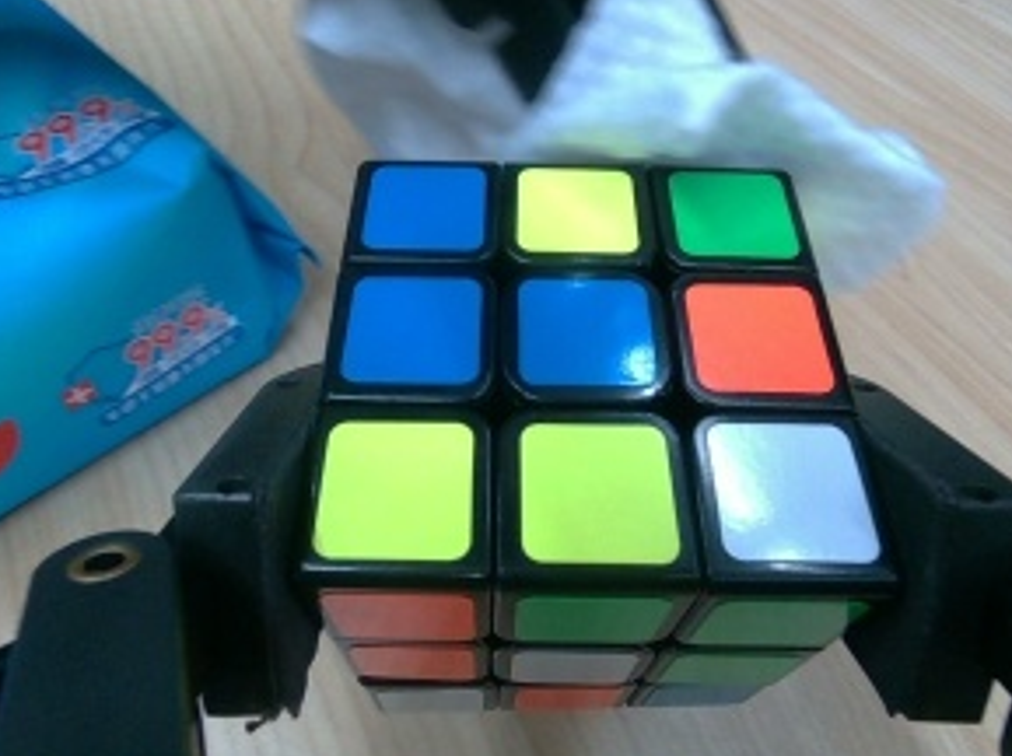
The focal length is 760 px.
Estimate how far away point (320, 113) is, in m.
0.277
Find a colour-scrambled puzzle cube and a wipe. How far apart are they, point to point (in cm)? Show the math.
Colour-scrambled puzzle cube: pixel (590, 386), depth ≈ 7.2 cm
Wipe: pixel (726, 99), depth ≈ 9.1 cm
Difference across the image ≈ 3.9 cm
Depth difference = 9.1 - 7.2 = 1.9 cm
Distance = √(difference across the image² + depth difference²) = √(3.9² + 1.9²) = 4.3 cm
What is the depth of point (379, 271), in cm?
7.9
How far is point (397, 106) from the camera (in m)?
0.113
